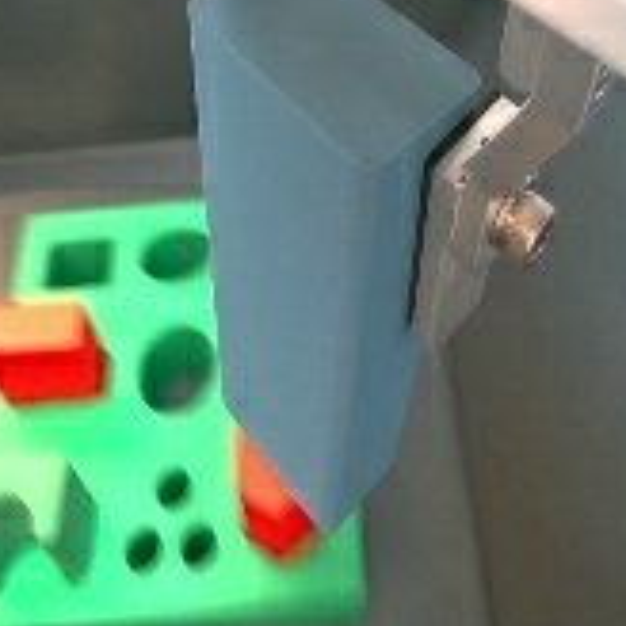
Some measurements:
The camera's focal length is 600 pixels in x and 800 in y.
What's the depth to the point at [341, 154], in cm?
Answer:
10.1
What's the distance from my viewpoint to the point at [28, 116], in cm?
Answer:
53.6
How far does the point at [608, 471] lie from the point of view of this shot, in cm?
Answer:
33.0
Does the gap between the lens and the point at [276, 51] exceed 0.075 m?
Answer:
yes
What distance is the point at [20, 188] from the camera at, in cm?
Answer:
53.5
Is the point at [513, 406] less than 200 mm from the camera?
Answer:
no
